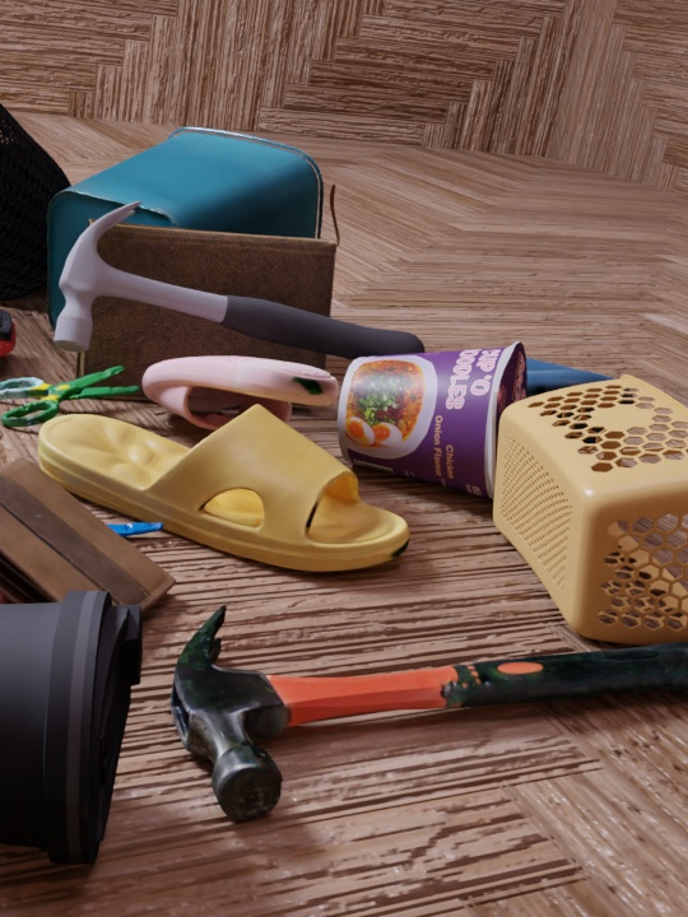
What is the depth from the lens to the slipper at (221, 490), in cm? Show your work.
Opposite edges: (48, 420), (407, 549)
Actual size across the view ~ 25.2 cm
Apparent size = sqrt((407 - 48)**2 + (549 - 420)**2) = 381 px
Focal length ~ 1170 px
Depth = focal length * actual size / apparent size = 1170 * 25.2 / 381 = 77.4 cm
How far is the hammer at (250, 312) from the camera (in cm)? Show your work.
Opposite edges: (54, 337), (421, 342)
Actual size across the view ~ 29.9 cm
Apparent size = sqrt((421 - 54)**2 + (342 - 337)**2) = 367 px
Depth = focal length * actual size / apparent size = 1170 * 29.9 / 367 = 95.3 cm
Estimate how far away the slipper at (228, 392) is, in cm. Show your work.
Opposite edges: (144, 394), (339, 387)
Actual size across the view ~ 14.6 cm
Apparent size = sqrt((339 - 144)**2 + (394 - 387)**2) = 195 px
Depth = focal length * actual size / apparent size = 1170 * 14.6 / 195 = 87.6 cm
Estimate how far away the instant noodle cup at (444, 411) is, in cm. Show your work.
Opposite edges: (339, 395), (525, 395)
Actual size across the view ~ 14.0 cm
Apparent size = 525 - 339 = 186 px
Depth = focal length * actual size / apparent size = 1170 * 14.0 / 186 = 88.1 cm
